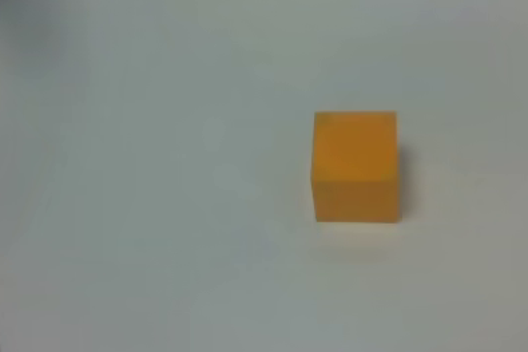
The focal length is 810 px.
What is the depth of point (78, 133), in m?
0.459
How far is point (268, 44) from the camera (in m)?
0.482
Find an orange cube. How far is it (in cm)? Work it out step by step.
Location: (354, 163)
Edge pixels: (354, 111), (354, 221)
Apparent size = 221 - 111 = 110 px
Real size: about 5.3 cm
Distance from the camera = focal length * real size / apparent size = 810 * 5.3 / 110 = 39.0 cm
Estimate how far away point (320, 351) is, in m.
0.361
